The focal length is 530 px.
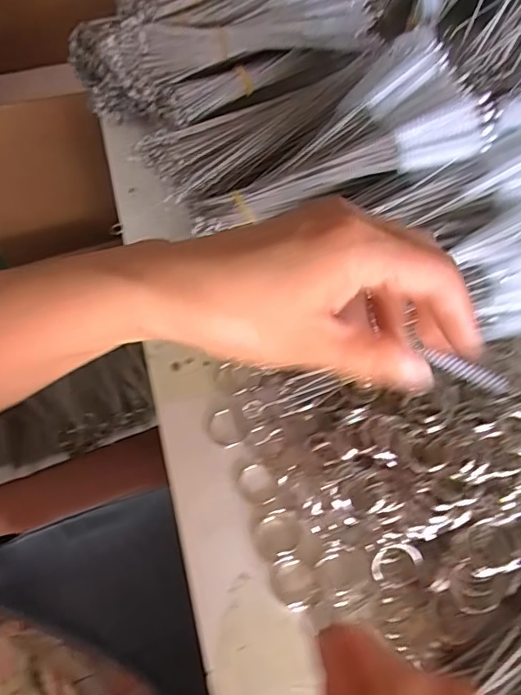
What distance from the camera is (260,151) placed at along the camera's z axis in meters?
0.41

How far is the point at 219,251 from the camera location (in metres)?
0.20

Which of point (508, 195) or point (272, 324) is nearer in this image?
point (272, 324)

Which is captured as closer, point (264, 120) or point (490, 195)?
point (490, 195)

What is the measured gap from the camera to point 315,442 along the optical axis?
1.028 ft

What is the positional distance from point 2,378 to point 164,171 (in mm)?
221

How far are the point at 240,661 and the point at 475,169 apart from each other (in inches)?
12.76

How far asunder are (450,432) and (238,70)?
34.0 cm

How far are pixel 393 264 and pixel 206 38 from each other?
0.33 m

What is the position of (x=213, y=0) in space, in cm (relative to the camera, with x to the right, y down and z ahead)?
(-4.0, -29.2, 44.5)

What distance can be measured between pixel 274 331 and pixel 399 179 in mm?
204

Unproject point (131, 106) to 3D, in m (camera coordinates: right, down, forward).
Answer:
(-0.114, -0.213, 0.466)

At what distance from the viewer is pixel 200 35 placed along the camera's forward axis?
16.52 inches

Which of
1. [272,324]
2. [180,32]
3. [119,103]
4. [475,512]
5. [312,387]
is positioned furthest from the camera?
[119,103]

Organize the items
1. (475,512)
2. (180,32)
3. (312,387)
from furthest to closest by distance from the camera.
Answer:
1. (180,32)
2. (312,387)
3. (475,512)

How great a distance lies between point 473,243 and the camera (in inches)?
12.99

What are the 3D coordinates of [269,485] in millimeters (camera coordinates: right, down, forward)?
(5, 82, 315)

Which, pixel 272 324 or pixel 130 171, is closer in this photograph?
pixel 272 324

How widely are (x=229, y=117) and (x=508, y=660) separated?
0.41 m

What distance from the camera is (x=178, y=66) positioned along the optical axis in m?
0.42

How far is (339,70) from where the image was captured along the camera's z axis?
0.44 metres

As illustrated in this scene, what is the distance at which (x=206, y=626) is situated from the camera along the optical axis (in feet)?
0.93

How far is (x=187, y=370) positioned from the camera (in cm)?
35.7
